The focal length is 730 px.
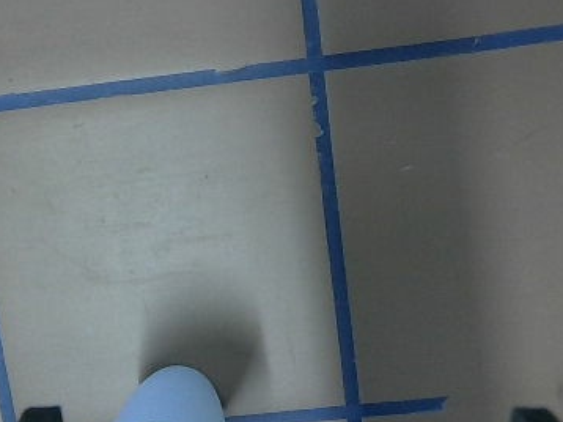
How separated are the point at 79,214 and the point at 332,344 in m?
0.191

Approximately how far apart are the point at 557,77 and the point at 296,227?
18.9cm

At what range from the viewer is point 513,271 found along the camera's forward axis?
1.626 feet

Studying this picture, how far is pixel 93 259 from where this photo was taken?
1.596 ft

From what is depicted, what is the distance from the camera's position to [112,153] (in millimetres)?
471

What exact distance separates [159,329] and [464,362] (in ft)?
0.678

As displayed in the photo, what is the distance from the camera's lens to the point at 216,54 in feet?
1.504

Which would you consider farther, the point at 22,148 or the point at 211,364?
the point at 211,364

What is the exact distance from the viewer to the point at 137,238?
0.484 metres

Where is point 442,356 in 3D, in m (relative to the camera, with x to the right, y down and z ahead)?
(0.108, 0.097, 0.508)

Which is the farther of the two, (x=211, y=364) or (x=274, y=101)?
(x=211, y=364)

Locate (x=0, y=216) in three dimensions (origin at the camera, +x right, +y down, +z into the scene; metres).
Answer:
(-0.188, 0.004, 0.478)

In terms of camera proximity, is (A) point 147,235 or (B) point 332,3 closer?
(B) point 332,3

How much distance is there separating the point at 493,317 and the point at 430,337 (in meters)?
0.043

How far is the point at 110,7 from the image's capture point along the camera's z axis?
1.476 ft

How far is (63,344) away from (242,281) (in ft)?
0.433

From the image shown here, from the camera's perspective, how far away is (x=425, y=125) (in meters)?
0.472

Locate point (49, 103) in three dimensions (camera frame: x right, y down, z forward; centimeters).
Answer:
(-15.1, -7.0, 46.2)

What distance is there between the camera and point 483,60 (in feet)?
1.524

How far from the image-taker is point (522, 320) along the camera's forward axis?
503 millimetres

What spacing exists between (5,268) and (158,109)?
0.497 feet
